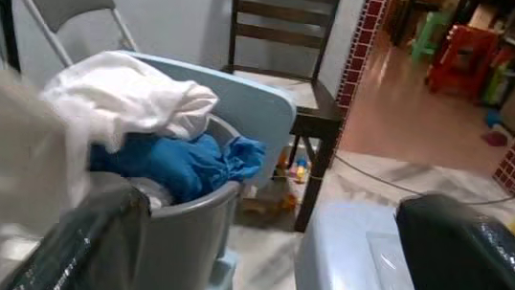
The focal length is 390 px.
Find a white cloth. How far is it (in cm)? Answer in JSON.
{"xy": [110, 96], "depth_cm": 41.3}
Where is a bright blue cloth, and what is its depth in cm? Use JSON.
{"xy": [190, 168], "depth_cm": 45.5}
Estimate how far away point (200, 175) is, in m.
0.463
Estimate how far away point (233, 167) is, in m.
0.491
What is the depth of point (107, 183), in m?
0.410
